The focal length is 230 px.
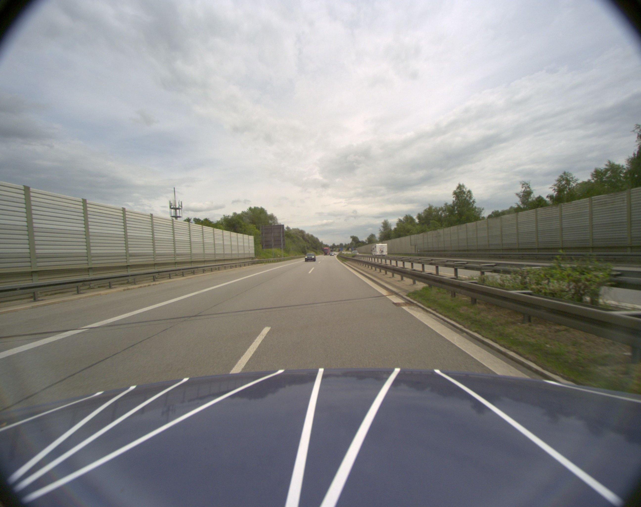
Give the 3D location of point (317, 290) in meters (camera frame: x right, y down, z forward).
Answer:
(-0.18, 1.49, 9.74)

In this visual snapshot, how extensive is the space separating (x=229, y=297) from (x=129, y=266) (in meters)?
8.20

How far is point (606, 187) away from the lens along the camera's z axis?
87.8ft

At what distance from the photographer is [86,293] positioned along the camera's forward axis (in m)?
10.1

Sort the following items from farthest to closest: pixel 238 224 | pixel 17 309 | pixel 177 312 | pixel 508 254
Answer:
pixel 238 224, pixel 508 254, pixel 17 309, pixel 177 312

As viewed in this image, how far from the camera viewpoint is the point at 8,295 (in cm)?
688

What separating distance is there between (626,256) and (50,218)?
29780mm

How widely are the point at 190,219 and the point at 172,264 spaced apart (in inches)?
1170

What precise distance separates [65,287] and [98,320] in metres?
4.24

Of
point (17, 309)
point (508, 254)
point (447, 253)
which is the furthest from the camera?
point (447, 253)

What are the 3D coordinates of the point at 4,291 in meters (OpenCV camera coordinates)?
(-9.51, 1.06, 6.74)

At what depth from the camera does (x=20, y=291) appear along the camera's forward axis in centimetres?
708

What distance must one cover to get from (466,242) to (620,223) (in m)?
16.1

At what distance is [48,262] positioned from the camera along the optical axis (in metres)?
8.98

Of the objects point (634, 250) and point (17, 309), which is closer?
point (17, 309)

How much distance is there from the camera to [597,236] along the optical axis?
15491mm

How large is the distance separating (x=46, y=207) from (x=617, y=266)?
29.4m

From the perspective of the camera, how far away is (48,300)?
8.44m

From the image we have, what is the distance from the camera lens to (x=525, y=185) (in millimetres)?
45764

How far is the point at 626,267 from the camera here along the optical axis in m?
12.8

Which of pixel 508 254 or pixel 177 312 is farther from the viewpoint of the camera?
pixel 508 254

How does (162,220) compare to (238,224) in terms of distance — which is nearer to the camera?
(162,220)

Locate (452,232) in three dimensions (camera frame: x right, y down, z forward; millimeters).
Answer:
(19428, -3549, 33552)
